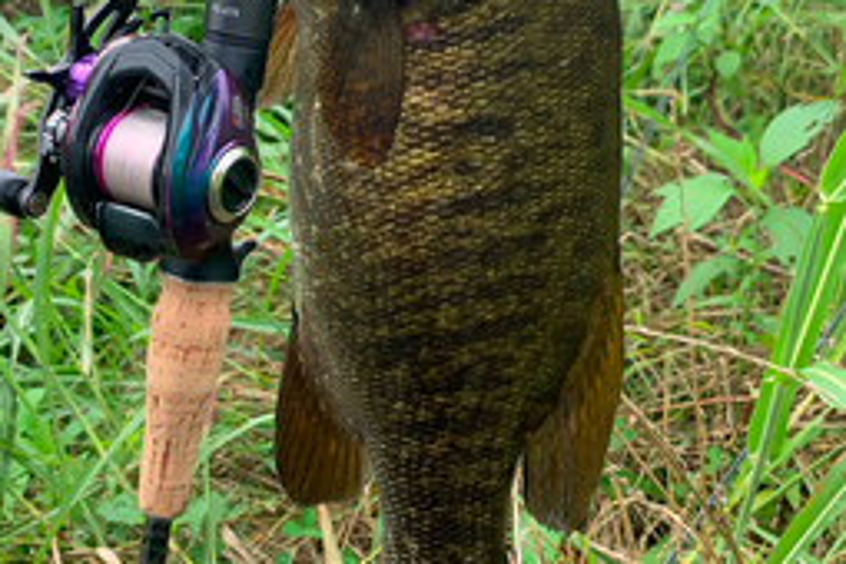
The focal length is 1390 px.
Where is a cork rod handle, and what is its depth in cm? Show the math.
Pixel: (180, 386)
Edges: (160, 515), (197, 283)
Size in pixels = √((197 − 160)² + (515 − 283)²) = 235 px
Physical size ≈ 9.0 cm
Distance from the camera = focal length × physical size / size in pixels = 1390 × 9.0 / 235 = 53.2 cm
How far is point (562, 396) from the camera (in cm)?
48.2
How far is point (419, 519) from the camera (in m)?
0.486
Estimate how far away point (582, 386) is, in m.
0.482
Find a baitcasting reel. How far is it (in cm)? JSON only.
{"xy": [131, 124], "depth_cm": 46.2}
